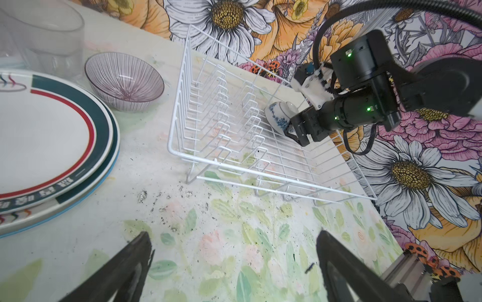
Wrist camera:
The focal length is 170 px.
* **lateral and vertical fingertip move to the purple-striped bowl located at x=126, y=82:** 8 inches to the left and 2 inches up
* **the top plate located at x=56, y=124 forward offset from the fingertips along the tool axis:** 6 inches
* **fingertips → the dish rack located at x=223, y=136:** 12 inches
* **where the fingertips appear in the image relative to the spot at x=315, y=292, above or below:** above
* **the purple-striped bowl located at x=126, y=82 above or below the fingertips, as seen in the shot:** above
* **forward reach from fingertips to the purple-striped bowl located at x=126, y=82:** 11 inches
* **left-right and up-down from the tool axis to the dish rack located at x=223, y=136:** 1 inch to the left and 3 inches down
